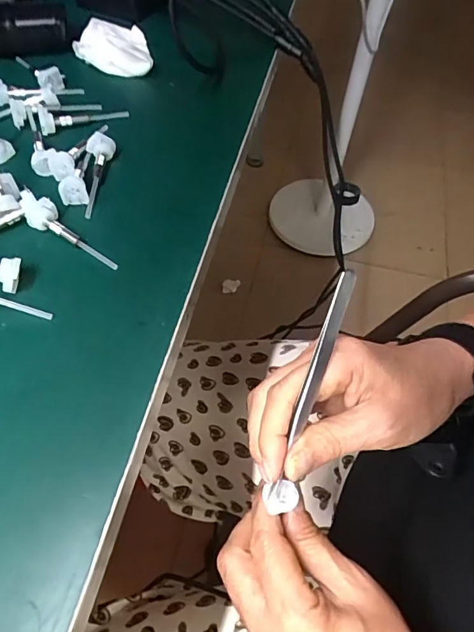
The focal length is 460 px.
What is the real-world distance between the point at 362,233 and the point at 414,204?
192mm

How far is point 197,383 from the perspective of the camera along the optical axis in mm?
500

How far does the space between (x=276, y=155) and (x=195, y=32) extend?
0.896m

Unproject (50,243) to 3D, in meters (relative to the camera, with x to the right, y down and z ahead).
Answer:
(-0.114, -0.044, 0.282)

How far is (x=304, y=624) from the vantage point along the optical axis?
0.209m

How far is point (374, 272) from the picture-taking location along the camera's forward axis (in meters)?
1.123

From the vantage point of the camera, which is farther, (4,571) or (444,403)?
(444,403)

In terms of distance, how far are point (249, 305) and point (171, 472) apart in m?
0.623

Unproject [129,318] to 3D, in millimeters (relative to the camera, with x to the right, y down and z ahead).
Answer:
(-60, 1, 258)

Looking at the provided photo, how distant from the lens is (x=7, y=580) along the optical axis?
0.183m

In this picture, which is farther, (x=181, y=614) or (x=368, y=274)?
(x=368, y=274)

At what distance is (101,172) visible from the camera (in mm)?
315

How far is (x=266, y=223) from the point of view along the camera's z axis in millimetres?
1148

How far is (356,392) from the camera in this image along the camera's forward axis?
0.813 feet

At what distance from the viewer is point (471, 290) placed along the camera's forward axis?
464 millimetres

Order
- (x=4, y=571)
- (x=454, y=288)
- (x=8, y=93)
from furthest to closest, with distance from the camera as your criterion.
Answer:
(x=454, y=288) → (x=8, y=93) → (x=4, y=571)

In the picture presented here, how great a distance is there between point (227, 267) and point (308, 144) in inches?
18.55

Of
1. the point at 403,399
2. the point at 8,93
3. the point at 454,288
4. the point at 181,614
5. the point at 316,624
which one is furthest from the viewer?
the point at 454,288

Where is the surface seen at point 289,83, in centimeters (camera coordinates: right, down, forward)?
(11.4, -50.4, 99.7)

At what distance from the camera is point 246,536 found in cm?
25.3

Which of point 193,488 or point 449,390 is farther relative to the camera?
point 193,488

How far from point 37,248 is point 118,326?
78 millimetres

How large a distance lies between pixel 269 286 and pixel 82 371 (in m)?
0.874
